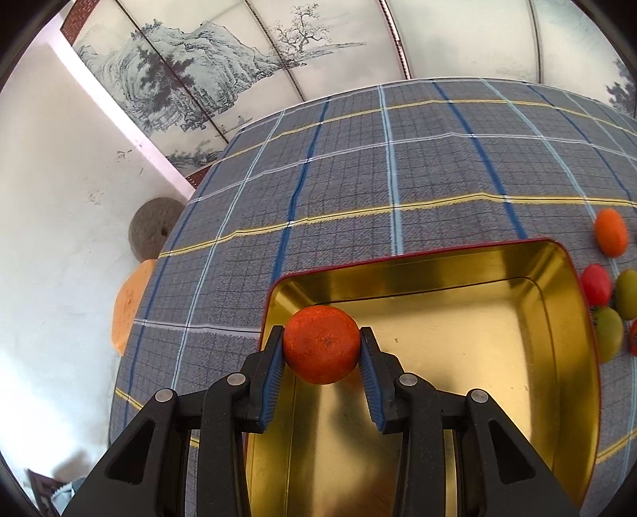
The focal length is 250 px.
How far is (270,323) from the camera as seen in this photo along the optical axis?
0.441 feet

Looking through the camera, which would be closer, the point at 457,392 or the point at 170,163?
the point at 457,392

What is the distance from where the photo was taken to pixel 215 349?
0.195 m

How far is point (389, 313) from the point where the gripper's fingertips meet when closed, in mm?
52

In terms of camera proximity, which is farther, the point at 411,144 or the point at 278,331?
the point at 411,144

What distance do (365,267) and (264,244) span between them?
138 millimetres

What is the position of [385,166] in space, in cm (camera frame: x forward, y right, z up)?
(23.0, 6.8, 10.6)

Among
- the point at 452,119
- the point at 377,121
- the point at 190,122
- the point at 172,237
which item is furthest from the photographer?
the point at 190,122

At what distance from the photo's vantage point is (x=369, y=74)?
0.621 metres

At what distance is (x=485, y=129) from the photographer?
0.206 m

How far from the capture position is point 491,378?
0.354 ft

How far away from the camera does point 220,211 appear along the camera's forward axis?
12.12 inches

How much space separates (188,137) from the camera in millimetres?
1096

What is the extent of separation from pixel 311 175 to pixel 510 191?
0.212m

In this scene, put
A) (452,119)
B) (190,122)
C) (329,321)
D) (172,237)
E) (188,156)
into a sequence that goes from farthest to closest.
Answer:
(188,156), (190,122), (172,237), (452,119), (329,321)

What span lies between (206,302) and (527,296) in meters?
0.277

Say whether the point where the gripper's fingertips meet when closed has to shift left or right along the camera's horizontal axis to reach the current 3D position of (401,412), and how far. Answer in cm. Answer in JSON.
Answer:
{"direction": "right", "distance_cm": 2.5}

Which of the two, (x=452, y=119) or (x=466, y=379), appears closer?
(x=466, y=379)

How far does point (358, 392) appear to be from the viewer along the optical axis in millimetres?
137

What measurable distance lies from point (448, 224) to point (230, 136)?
4.160 feet

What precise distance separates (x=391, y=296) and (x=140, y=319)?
12.67 inches

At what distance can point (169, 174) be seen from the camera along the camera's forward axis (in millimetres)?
1330

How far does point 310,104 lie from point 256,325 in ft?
1.424

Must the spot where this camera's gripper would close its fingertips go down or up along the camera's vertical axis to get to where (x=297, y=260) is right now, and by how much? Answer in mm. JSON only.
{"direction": "up", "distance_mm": 43}

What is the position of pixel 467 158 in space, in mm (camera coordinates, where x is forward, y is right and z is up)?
(194, 148, 111)

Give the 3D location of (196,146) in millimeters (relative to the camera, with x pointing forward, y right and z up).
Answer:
(1152, -705, 710)

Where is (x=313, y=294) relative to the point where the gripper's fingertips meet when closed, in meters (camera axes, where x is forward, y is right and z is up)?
(0.022, -0.003, 0.019)
